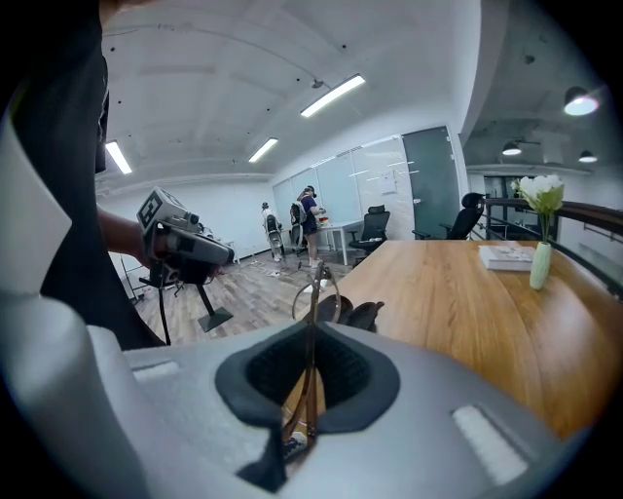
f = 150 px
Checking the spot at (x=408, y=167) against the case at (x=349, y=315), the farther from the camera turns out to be the spot at (x=408, y=167).
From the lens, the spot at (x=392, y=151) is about 2.5 m away.
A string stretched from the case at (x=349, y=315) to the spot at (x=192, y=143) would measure 5.1 m.
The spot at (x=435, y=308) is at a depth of 0.3 m.
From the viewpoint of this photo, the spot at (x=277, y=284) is 2.5 m away.
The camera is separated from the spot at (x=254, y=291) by 2.3 m.
